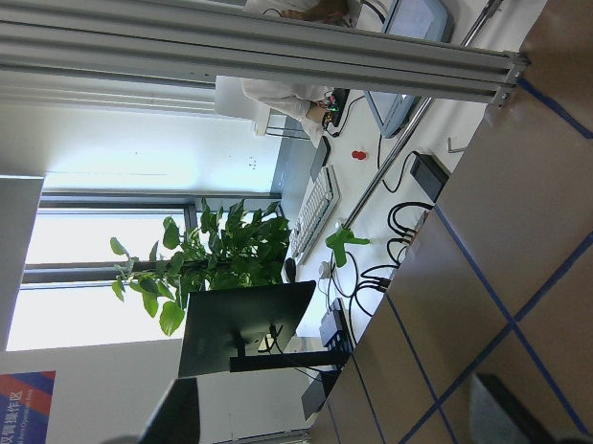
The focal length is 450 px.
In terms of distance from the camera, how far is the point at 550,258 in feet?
1.767

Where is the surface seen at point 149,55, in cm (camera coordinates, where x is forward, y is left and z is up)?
(44.8, 14.7, 16.6)

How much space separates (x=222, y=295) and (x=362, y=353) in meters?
0.351

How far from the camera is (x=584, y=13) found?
0.492m

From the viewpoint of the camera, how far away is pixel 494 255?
624 millimetres

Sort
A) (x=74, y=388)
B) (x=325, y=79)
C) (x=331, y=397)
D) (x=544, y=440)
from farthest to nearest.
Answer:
(x=74, y=388) > (x=331, y=397) > (x=325, y=79) > (x=544, y=440)

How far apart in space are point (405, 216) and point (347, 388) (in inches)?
18.50

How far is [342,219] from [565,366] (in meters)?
0.795

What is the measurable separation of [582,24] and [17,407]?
2.772m

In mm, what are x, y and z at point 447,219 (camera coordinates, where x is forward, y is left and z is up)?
(723, -246, 4)

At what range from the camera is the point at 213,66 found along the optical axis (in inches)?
18.46

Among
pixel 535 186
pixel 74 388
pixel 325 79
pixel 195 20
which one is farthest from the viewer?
pixel 74 388

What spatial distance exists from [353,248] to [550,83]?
729 mm

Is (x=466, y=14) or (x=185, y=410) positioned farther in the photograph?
(x=466, y=14)

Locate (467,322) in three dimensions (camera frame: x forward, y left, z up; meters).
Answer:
(0.680, -0.262, -0.155)

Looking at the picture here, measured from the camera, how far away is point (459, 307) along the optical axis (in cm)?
69.6

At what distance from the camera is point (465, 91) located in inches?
22.38

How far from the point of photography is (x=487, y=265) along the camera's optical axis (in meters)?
0.639

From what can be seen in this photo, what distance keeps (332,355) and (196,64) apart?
95.4 centimetres

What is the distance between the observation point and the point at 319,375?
4.236 ft

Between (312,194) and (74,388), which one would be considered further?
(74,388)

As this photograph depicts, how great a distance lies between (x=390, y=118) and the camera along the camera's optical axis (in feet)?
3.203

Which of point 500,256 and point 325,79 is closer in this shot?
point 325,79
